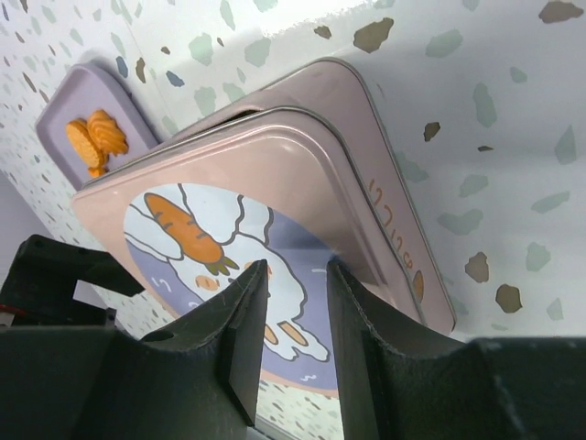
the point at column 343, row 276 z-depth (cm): 12.4
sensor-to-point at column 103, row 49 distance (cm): 26.1
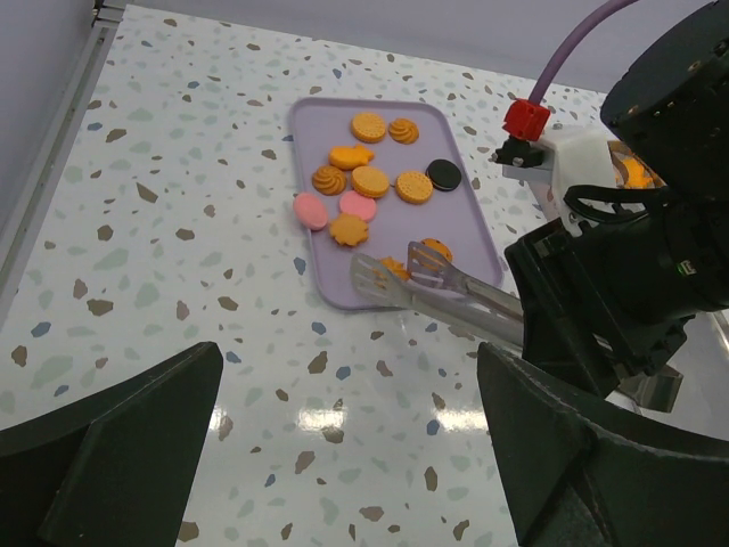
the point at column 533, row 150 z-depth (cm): 25.4
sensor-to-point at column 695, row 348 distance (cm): 54.5
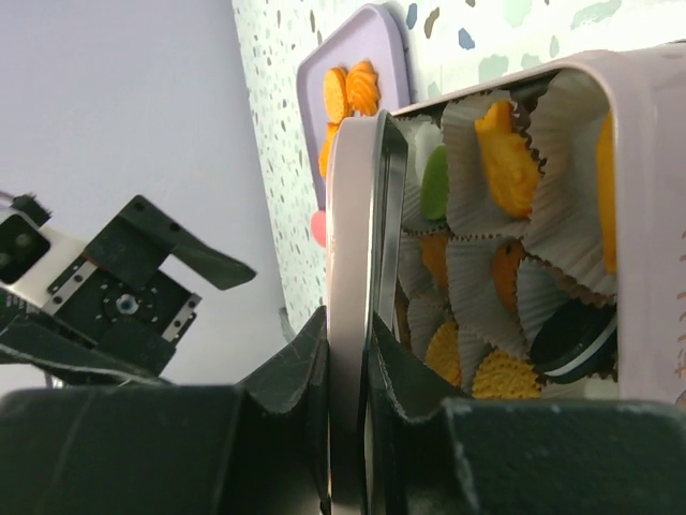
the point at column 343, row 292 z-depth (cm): 10.4
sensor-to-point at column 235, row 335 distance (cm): 99.0
